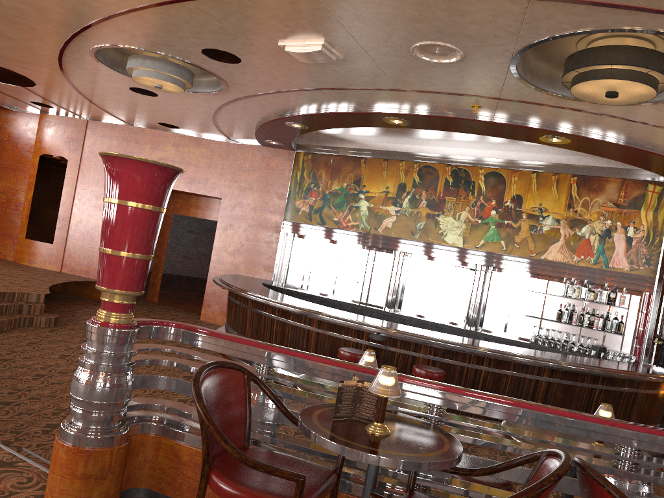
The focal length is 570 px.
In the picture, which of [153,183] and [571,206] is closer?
[153,183]

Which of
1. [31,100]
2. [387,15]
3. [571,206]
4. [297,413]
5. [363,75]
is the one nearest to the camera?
[297,413]

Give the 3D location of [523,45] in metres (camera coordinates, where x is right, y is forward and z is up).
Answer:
(1.48, 4.45, 1.64)

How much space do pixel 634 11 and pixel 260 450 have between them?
11.4 feet

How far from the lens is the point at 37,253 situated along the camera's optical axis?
38.8ft

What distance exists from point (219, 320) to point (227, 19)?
7.10 metres

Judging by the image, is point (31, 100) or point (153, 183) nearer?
point (153, 183)

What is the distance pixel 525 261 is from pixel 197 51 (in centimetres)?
558

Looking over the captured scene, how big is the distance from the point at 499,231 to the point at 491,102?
3.38m

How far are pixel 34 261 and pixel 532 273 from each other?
9.68 m

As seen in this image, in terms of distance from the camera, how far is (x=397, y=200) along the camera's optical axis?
32.4ft

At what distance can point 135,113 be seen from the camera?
10.3 metres

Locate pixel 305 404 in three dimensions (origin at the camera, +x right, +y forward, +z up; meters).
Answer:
(-0.31, 6.58, -1.69)

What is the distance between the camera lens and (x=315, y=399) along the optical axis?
266 centimetres

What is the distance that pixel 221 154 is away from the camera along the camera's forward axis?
11382 mm

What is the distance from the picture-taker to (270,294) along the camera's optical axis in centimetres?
803

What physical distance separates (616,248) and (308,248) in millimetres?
5232

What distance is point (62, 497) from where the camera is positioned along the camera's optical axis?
2542 millimetres

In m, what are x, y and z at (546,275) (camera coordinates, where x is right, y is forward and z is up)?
(3.26, 8.74, -0.29)

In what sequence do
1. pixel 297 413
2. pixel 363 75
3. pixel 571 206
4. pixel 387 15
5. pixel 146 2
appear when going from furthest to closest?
pixel 571 206 > pixel 363 75 > pixel 146 2 > pixel 387 15 > pixel 297 413

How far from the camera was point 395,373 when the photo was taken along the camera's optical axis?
2.19 m

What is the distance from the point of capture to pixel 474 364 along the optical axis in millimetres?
6407
